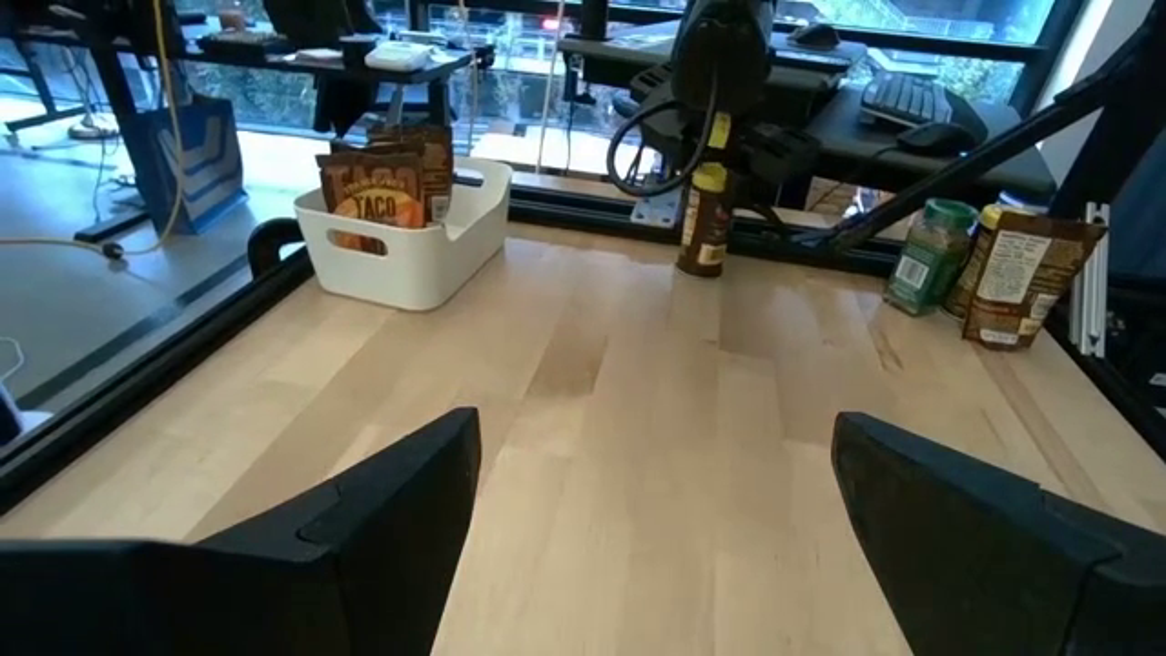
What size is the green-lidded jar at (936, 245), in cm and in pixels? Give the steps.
Actual span ~ 10.9 cm
Edge pixels: (910, 312), (954, 202)
Apparent span = sqrt((954 - 910)**2 + (312 - 202)**2) = 118 px
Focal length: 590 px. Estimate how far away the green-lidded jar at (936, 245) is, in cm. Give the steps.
Depth = focal length * actual span / apparent span = 590 * 10.9 / 118 = 54.5 cm
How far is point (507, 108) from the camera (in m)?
3.261
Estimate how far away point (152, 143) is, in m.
2.379
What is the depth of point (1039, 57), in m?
3.170
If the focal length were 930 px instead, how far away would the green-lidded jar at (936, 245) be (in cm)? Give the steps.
Depth = focal length * actual span / apparent span = 930 * 10.9 / 118 = 85.9 cm
